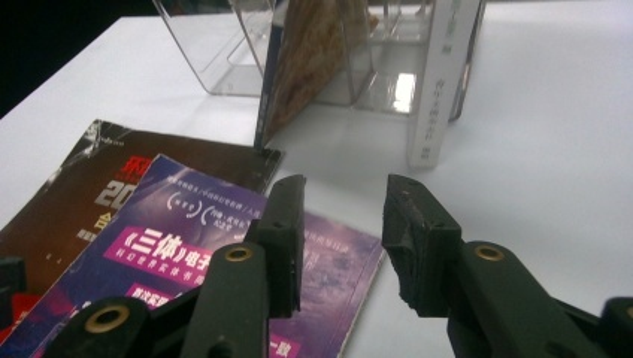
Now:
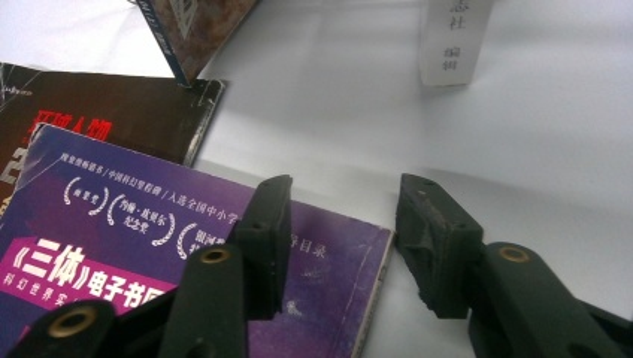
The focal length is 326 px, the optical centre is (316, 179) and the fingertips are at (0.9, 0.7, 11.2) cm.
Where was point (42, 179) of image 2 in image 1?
[151, 191]
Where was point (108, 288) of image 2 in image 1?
[200, 262]
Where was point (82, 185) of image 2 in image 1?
[182, 198]
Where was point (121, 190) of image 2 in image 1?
[212, 203]
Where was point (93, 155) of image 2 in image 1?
[191, 180]
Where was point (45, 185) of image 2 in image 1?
[153, 195]
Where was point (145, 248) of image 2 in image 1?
[229, 240]
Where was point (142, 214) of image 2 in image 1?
[227, 219]
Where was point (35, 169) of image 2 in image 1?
[148, 183]
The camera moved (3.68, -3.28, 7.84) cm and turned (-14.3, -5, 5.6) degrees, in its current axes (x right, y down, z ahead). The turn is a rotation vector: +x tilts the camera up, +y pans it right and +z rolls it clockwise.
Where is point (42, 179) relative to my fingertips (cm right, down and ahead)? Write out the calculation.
In image 1: (151, 191)
Lens distortion: small
Without the rotation = (151, 191) rotated by (14.3, 5, -5.6) degrees = (181, 124)
Disparity in x = 181 − 42 = 139 px
Pixels from centre = 181 − 316 = -135 px
Depth = (focal length × move right − pixels from centre × move ahead) ÷ disparity = (326 × 3.68 − (-135) × 7.84) ÷ 139 = (1199.68 − (-1058.4)) ÷ 139 = 2258.08 ÷ 139 = 16.2 cm
Right of the camera ≈ -13.8 cm
Down from the camera ≈ 0.0 cm
From the fingertips = (right, down, depth) − fingertips = (-13.8, 0.0, 16.2) − (0.9, 0.7, 11.2) = (-14.7, -0.7, 5.0) cm
Would the fingertips close on that exact spot? no
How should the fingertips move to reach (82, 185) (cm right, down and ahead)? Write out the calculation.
In image 1: (182, 198)
Lens distortion: small
Without the rotation = (182, 198) rotated by (14.3, 5, -5.6) degrees = (211, 128)
Disparity in x = 211 − 82 = 129 px
Pixels from centre = 211 − 316 = -105 px
Depth = (focal length × move right − pixels from centre × move ahead) ÷ disparity = (326 × 3.68 − (-105) × 7.84) ÷ 129 = (1199.68 − (-823.2)) ÷ 129 = 2022.88 ÷ 129 = 15.7 cm
Right of the camera = (x − centre x) × depth ÷ focal length = (82 − 316) × 15.7 ÷ 326 = -11.3 cm
Down from the camera = (y − centre y) × depth ÷ focal length = (185 − 179) × 15.7 ÷ 326 = 0.3 cm
From the fingertips = (right, down, depth) − fingertips = (-11.3, 0.3, 15.7) − (0.9, 0.7, 11.2) = (-12.2, -0.4, 4.5) cm
Would the fingertips close on that exact spot? no
